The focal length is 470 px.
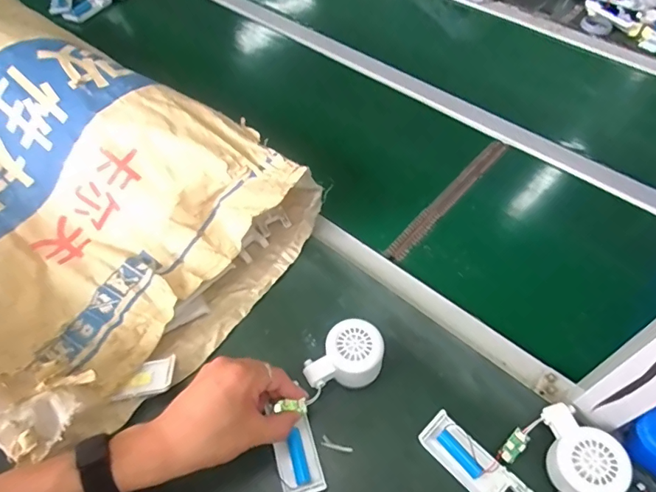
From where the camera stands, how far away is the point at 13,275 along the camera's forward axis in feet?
1.73

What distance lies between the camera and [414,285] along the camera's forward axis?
56.7 cm

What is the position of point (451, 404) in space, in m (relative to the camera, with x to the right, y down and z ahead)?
(0.127, 0.163, 0.478)

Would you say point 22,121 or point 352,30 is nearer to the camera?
point 22,121

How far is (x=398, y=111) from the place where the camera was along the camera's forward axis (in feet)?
4.93

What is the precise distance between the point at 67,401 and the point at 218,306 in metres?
0.18

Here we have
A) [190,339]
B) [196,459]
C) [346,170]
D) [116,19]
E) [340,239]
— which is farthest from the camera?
[346,170]

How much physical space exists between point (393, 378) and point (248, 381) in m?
0.17

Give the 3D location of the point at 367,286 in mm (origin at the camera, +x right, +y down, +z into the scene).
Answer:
(48, 49, 567)

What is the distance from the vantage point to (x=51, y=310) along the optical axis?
51.0 cm

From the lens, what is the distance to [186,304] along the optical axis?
537 mm

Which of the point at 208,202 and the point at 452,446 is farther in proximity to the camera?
the point at 208,202

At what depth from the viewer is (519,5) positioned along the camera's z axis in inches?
40.48

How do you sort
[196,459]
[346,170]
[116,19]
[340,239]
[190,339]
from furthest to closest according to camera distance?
1. [346,170]
2. [116,19]
3. [340,239]
4. [190,339]
5. [196,459]

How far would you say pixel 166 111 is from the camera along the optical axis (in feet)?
1.78

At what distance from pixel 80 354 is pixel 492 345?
447 mm

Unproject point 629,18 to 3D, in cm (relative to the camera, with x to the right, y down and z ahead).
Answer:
(61.9, -46.8, 95.9)

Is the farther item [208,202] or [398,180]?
[398,180]

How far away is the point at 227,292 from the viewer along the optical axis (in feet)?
1.86

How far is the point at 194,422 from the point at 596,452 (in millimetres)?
343

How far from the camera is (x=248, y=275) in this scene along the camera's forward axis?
578 mm

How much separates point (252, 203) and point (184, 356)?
0.613ft

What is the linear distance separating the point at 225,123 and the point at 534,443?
474 mm
